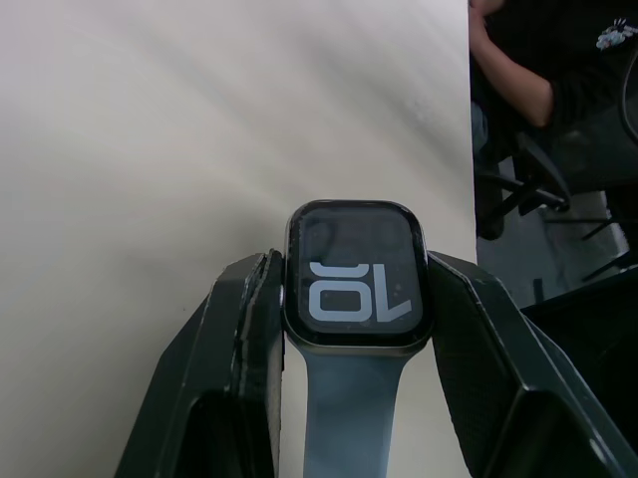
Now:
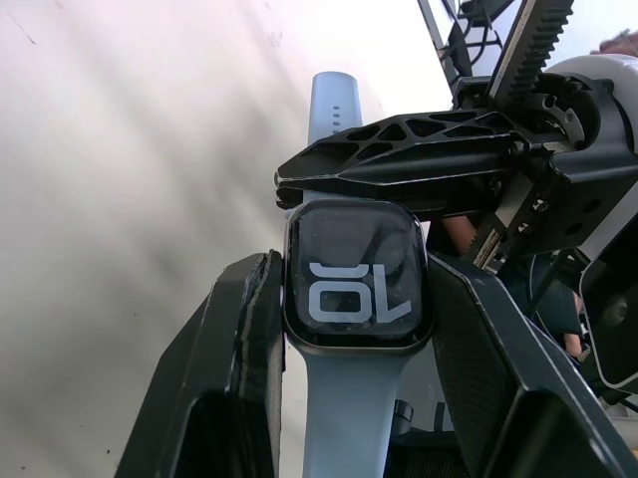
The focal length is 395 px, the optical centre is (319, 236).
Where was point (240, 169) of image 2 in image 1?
[308, 106]
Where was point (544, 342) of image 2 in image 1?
on the gripper
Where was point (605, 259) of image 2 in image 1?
out of view
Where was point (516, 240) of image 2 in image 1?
moved
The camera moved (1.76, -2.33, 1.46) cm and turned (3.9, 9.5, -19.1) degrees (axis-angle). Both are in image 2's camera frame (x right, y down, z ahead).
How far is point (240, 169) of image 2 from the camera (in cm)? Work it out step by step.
Same point in image 1: (308, 106)
Lens distortion: small
Corrected for the turn = (308, 106) rotated by (-3.9, -9.5, 19.1) degrees = (282, 126)
Parallax in y = 126 − 169 = -43 px
Pixels from centre = 126 − 236 = -110 px
Depth = (focal length × move down − pixels from centre × move ahead) / parallax = (395 × (-2.33) − (-110) × 1.46) / (-43) = (-920.35 − (-160.6)) / (-43) = -759.75 / (-43) = 17.7 cm
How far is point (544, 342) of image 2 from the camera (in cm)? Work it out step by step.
Same point in image 1: it moves with the camera, so can't triangulate
Depth by eye ≈ 6.2 cm
